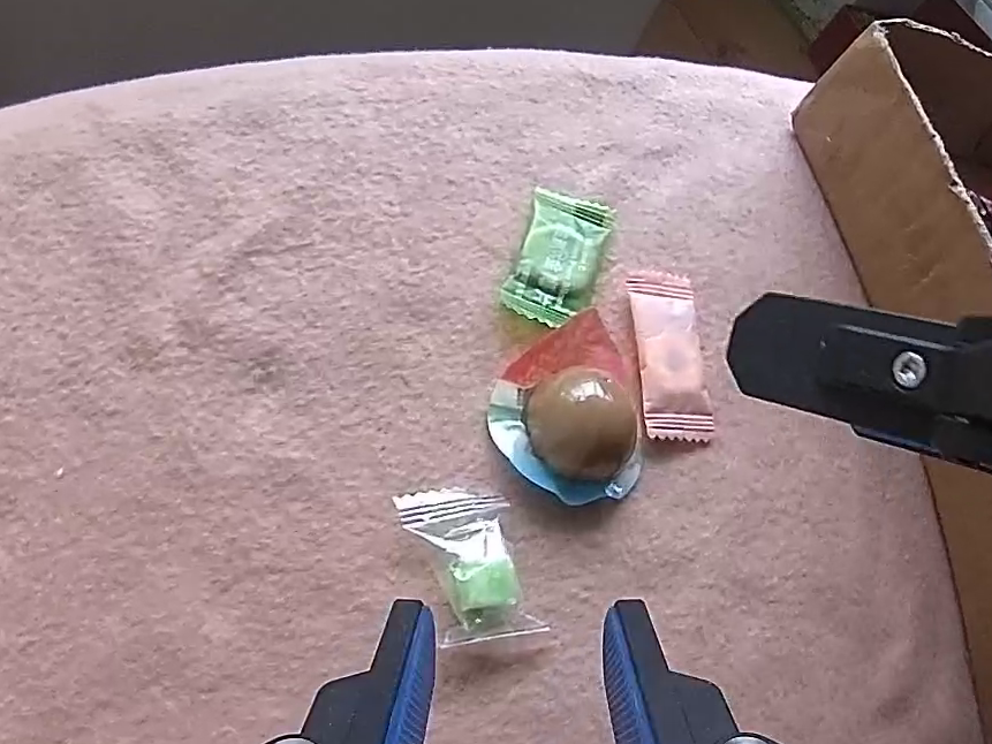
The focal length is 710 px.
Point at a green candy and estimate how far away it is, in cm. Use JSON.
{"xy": [547, 283], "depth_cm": 18.4}
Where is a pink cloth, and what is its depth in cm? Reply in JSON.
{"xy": [23, 434], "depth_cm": 13.8}
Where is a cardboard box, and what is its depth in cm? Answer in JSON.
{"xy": [919, 116], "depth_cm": 17.6}
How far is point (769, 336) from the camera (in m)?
0.11
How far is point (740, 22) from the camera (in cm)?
68.6
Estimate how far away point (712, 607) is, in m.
0.17
